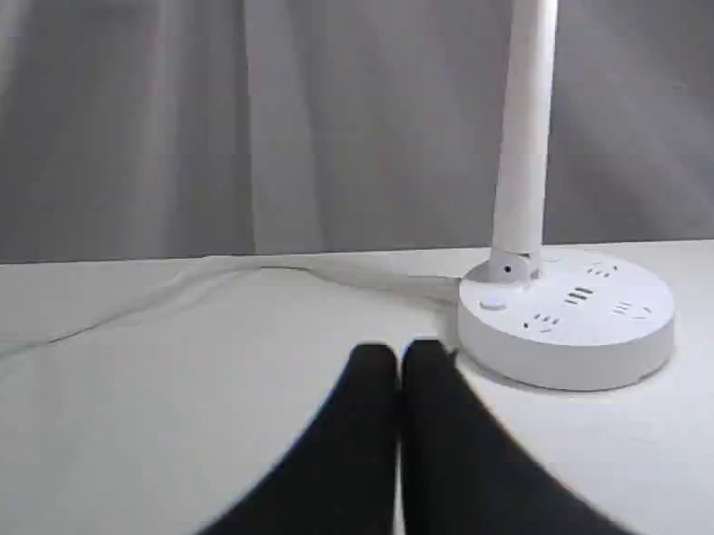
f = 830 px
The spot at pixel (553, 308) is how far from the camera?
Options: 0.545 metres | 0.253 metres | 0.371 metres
0.545 metres
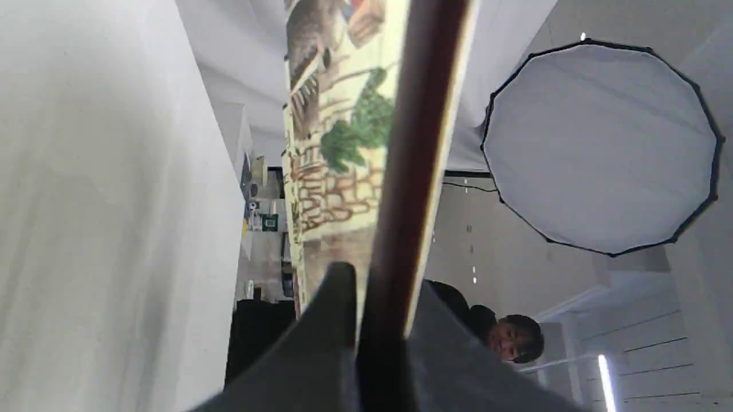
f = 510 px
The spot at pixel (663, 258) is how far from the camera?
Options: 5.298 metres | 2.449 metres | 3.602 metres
3.602 metres
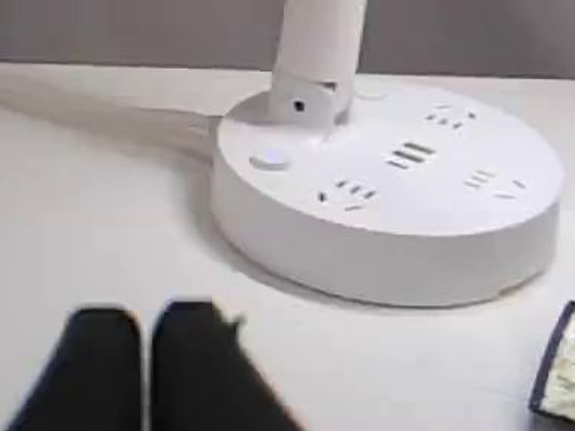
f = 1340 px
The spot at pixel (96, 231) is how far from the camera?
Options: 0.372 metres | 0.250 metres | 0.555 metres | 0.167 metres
0.555 metres
